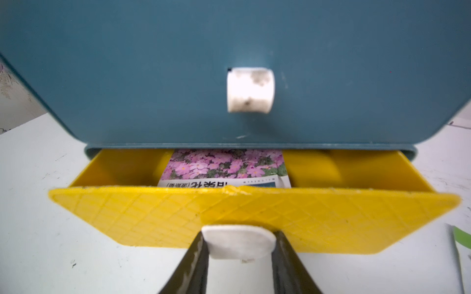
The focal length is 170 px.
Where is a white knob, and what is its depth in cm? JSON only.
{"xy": [250, 89], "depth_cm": 5.1}
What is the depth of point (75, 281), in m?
0.17
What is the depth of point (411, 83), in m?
0.06
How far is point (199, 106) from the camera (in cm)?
6.8
